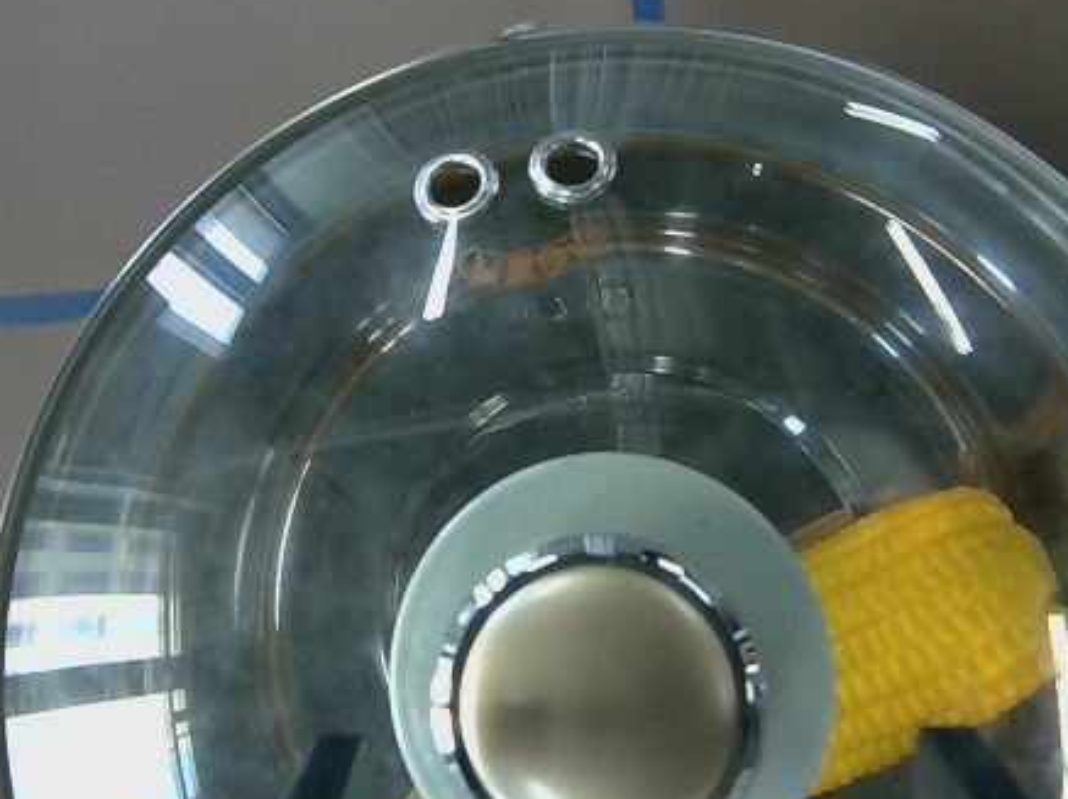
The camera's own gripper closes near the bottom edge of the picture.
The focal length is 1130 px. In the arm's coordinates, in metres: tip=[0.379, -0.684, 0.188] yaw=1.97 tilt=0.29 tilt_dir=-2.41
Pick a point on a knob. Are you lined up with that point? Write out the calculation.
Knob: at (604, 700)
Where the gripper would land: (638, 774)
Offset right in the image ≈ -0.004 m
Offset up in the image ≈ 0.011 m
Image right, in the arm's axes = (cos(yaw), sin(yaw)) = (cos(1.97), sin(1.97)) = (-0.389, 0.921)
Image up, in the arm's axes = (-sin(yaw), cos(yaw)) = (-0.921, -0.389)
Move = offset right × image right + offset up × image up = -0.004 × (-0.389, 0.921) + 0.011 × (-0.921, -0.389) = (-0.009, -0.008) m
New position = tip + move = (0.379, -0.684) + (-0.009, -0.008) = (0.370, -0.692) m
Length of the move = √((-0.009)² + (-0.008)²) = 0.012 m
Lined up (within 0.02 m)? 0.012 < 0.02, so yes
